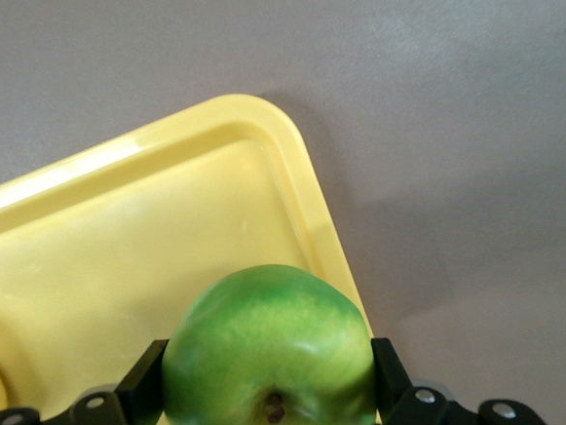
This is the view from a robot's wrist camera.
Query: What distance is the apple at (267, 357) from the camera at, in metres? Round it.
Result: approximately 0.12 metres
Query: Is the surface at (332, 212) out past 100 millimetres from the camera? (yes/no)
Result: yes
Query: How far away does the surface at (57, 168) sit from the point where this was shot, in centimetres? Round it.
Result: approximately 20 centimetres
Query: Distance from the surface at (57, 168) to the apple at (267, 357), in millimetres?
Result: approximately 156 millimetres
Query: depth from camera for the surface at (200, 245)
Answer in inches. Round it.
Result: approximately 9 inches
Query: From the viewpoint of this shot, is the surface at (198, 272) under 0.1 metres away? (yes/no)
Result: no
